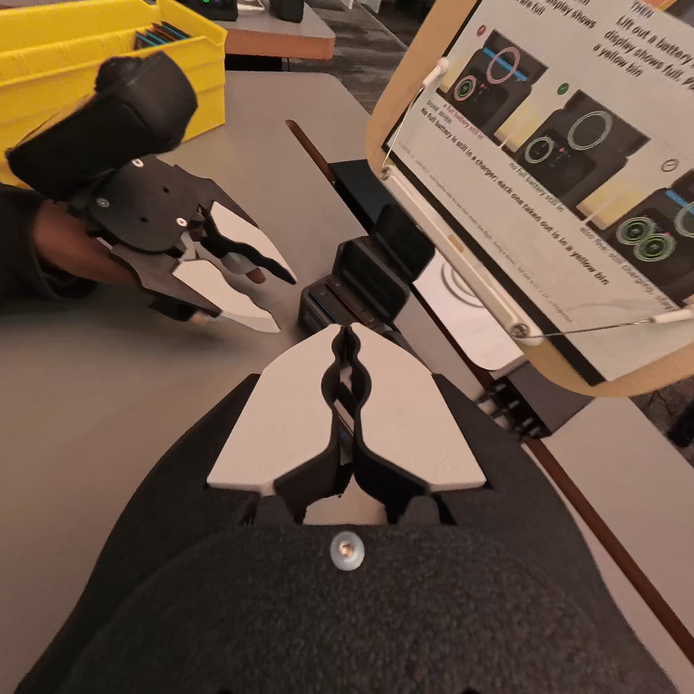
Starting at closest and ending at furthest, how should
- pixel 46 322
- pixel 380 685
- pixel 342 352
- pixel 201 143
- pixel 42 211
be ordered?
pixel 380 685, pixel 342 352, pixel 42 211, pixel 46 322, pixel 201 143

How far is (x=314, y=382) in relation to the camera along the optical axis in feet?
0.303

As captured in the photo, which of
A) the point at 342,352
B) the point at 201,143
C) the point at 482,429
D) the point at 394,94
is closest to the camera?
the point at 482,429

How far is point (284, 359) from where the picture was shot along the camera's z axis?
0.338ft

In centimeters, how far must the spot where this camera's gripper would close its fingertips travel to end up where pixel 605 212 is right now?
19.7

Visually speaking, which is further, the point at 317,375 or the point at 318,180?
the point at 318,180

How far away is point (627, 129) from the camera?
0.601 feet

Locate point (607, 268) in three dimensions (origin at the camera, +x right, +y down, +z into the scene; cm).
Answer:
(17.6, -5.3, 19.7)

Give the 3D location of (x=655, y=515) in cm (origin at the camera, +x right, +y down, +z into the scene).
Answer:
(31.2, 17.0, 29.4)

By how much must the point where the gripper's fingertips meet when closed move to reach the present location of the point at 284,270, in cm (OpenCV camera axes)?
(-5.8, -6.1, 12.3)

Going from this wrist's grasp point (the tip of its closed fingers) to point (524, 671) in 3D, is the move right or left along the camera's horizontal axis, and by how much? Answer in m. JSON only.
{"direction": "right", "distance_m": 0.023}

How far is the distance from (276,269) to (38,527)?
24.6 cm

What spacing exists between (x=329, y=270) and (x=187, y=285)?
0.179 m

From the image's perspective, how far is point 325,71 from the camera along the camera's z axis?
2188 millimetres

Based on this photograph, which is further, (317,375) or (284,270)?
(284,270)

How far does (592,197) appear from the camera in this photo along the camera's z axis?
0.198 metres

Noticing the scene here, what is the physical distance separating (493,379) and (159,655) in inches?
13.68

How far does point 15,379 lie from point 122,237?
0.520 feet

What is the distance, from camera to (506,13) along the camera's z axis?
0.216 metres

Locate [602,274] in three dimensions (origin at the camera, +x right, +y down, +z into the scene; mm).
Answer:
(174, -50, 198)

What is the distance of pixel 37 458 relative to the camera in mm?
206

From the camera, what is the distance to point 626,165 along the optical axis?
185 millimetres

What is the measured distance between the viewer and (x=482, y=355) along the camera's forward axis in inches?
13.23

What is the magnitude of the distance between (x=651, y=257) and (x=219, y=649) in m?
0.272

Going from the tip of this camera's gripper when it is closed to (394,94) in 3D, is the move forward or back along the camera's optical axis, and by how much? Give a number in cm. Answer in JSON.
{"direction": "forward", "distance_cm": 13.8}

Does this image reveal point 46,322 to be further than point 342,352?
Yes

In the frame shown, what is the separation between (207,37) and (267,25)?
0.761 feet
